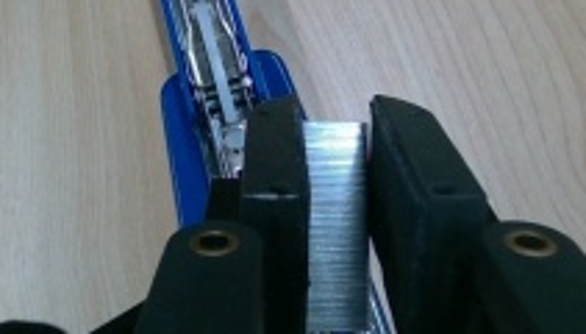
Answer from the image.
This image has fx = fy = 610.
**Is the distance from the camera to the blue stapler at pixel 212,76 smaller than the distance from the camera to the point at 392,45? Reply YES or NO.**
YES

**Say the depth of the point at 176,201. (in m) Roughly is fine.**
In camera coordinates, the point at 176,201 has a depth of 0.21 metres.

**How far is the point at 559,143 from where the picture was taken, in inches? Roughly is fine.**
The point at 559,143 lies at roughly 9 inches from the camera.

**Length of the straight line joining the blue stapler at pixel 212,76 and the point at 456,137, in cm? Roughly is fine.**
A string stretched from the blue stapler at pixel 212,76 to the point at 456,137 would measure 9 centimetres.

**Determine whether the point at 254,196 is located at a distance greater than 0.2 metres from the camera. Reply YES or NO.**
NO

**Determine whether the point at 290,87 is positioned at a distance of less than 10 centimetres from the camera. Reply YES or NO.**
NO

